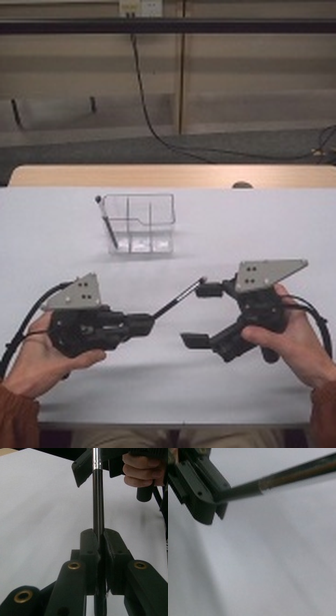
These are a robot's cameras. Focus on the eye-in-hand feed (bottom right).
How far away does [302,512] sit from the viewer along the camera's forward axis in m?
0.291

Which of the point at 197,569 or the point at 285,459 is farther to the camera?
the point at 285,459

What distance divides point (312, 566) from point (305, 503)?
0.098 m

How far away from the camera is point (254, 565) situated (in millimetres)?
240

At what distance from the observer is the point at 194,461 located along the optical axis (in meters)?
0.175

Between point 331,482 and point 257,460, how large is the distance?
5.30 inches

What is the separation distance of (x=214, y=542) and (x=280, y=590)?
9.5cm

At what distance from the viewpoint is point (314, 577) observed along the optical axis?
0.734 ft

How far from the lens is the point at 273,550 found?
0.253m

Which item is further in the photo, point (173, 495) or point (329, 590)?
point (173, 495)

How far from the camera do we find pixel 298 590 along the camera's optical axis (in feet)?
0.707

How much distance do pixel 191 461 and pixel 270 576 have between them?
127 millimetres

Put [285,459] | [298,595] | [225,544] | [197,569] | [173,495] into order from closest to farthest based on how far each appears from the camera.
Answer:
1. [298,595]
2. [197,569]
3. [225,544]
4. [173,495]
5. [285,459]

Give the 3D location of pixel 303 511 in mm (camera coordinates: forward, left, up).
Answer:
(292, -63, 25)

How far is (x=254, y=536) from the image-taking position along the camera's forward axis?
27.1cm

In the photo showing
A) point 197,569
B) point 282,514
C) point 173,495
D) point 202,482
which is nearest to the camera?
point 202,482

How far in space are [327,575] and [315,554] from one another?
26mm

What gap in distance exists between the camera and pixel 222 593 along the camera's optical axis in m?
0.220

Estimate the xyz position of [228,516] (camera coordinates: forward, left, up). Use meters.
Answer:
(0.300, 0.031, 0.020)

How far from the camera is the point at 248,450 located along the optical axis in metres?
0.436

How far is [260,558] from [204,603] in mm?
72

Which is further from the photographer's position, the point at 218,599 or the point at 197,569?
the point at 197,569

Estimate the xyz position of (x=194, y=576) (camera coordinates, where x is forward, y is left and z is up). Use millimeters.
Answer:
(238, 59, -45)
